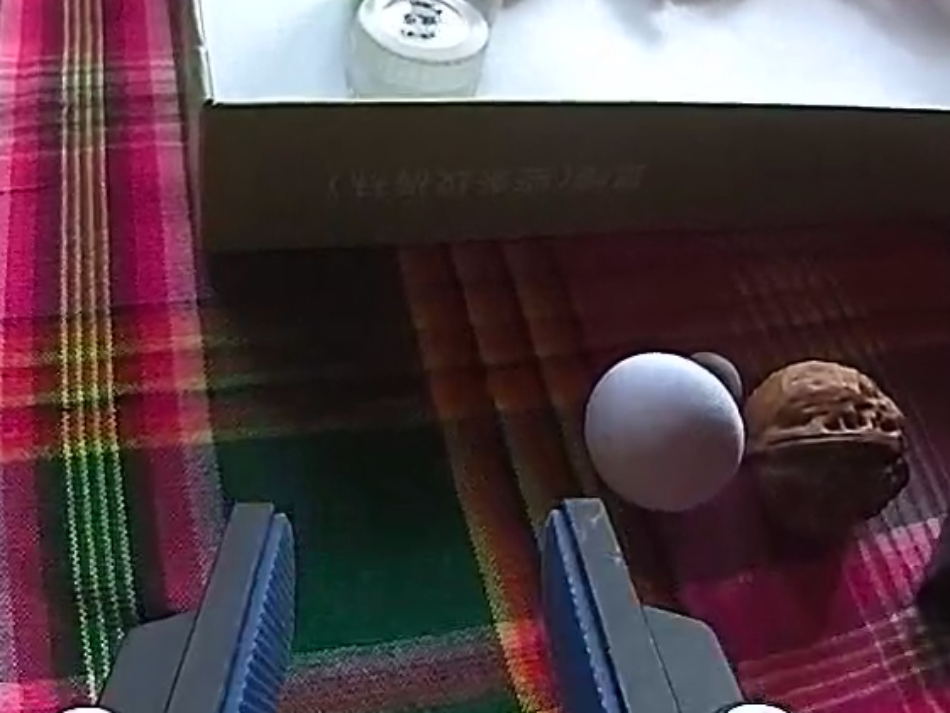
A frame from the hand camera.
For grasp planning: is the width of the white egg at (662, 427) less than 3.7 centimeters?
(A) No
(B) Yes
(B) Yes
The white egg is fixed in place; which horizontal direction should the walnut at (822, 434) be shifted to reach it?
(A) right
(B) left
(B) left
